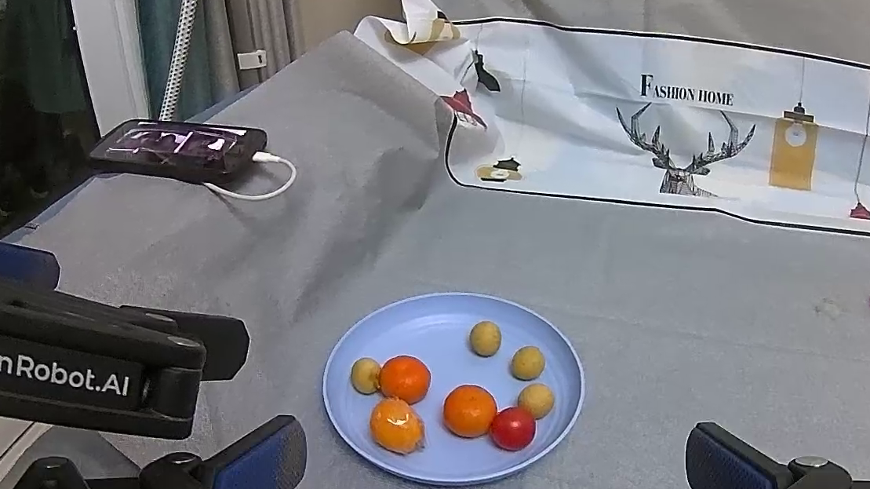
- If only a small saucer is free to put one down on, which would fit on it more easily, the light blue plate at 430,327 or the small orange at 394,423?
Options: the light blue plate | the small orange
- the small orange
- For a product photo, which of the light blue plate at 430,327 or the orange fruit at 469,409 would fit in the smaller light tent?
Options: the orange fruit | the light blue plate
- the orange fruit
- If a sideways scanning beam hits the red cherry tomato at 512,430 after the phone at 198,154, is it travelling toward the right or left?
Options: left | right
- right
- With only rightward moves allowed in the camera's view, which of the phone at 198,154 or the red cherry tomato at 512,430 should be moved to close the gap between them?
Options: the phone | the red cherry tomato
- the phone
